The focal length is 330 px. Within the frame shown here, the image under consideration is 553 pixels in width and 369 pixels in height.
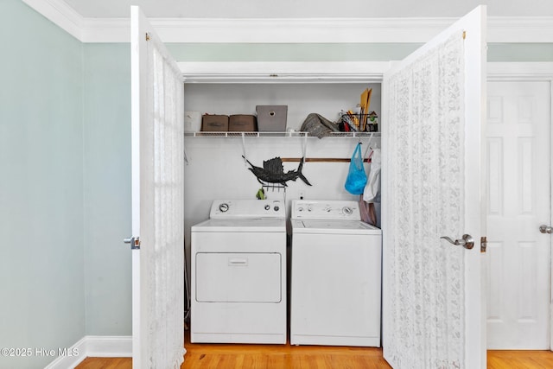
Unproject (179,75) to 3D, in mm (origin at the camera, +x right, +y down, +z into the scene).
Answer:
(-649, -726, 2219)

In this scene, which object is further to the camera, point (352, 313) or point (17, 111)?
point (352, 313)

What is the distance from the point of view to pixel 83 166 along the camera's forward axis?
236cm

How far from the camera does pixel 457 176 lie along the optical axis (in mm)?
1519

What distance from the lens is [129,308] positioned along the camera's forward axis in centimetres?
241

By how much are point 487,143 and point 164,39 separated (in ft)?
8.12

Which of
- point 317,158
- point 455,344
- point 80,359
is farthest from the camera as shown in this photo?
point 317,158

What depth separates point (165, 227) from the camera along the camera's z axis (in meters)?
1.88

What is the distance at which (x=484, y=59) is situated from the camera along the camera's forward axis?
1364 mm

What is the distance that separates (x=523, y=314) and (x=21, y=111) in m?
3.54

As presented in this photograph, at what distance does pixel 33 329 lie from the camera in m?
1.85

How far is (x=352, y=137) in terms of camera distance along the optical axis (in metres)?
2.95

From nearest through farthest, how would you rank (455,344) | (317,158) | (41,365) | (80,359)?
(455,344)
(41,365)
(80,359)
(317,158)

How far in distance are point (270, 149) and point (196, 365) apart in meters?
1.79

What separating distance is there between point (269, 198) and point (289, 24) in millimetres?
1432

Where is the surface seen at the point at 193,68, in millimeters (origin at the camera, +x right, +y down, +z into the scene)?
(-595, -826, 2371)

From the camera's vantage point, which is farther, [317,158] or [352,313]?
[317,158]

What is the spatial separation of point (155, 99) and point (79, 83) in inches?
39.7

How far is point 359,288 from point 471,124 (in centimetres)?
142

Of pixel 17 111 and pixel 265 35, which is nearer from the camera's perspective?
pixel 17 111

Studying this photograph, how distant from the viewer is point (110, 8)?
2203mm

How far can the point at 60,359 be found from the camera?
209cm

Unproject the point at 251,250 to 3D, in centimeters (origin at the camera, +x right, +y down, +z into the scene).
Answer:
(-19, 48, 242)
